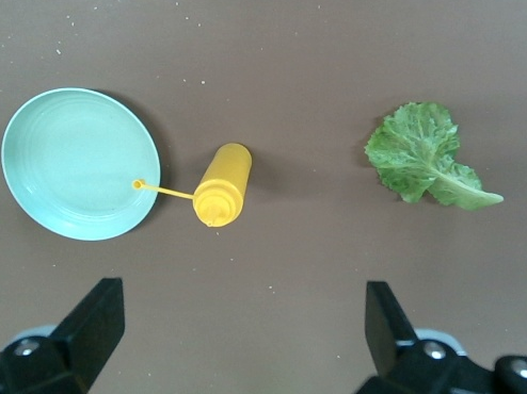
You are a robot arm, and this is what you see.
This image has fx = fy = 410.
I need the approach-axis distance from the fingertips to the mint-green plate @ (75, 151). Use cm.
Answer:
Approximately 36.7 cm.
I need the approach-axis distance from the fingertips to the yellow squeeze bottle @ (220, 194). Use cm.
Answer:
Approximately 21.3 cm.
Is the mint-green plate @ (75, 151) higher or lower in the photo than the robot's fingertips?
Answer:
In the photo, the mint-green plate @ (75, 151) appears higher than the robot's fingertips.
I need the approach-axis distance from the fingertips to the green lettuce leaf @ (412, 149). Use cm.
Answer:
Approximately 33.6 cm.
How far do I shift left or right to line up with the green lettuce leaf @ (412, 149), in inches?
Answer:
Looks like 7.1 in to the right.
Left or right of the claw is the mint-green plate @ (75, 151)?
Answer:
The mint-green plate @ (75, 151)? left.
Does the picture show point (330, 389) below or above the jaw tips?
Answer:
Point (330, 389) appears below the jaw tips in the picture.
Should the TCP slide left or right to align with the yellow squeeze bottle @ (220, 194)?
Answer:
Hmm, left.
